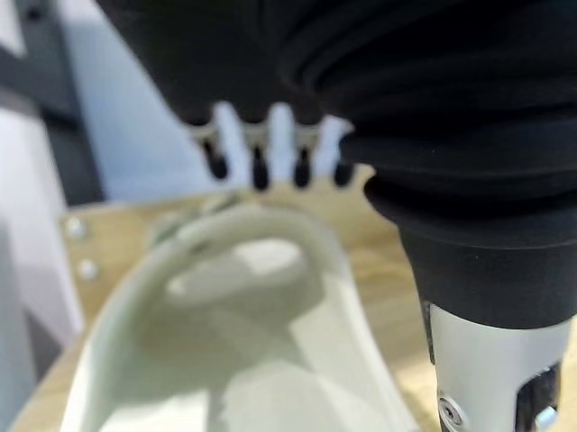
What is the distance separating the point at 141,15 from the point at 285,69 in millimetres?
38

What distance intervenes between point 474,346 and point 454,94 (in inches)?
2.89

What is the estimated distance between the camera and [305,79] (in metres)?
0.071

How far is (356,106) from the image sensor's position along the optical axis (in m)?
0.067

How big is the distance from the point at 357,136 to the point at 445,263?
0.043 m

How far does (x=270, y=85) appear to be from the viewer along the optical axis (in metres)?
0.098

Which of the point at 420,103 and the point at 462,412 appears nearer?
the point at 420,103

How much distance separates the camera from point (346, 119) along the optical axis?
75 mm

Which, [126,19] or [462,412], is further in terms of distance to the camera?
[462,412]

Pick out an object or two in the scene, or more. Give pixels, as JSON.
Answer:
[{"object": "pale slipper", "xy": [225, 342]}]

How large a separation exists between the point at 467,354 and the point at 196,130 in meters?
0.136

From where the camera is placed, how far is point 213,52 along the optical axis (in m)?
0.082

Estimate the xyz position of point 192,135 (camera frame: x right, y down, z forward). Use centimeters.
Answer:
(-4.9, -4.6, 13.4)

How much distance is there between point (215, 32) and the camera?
2.95 inches

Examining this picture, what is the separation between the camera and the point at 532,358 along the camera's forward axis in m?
0.080

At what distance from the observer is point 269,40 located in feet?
0.224

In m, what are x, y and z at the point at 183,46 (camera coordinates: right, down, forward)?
(-0.031, -0.052, 0.079)

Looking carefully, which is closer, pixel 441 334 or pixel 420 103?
pixel 420 103
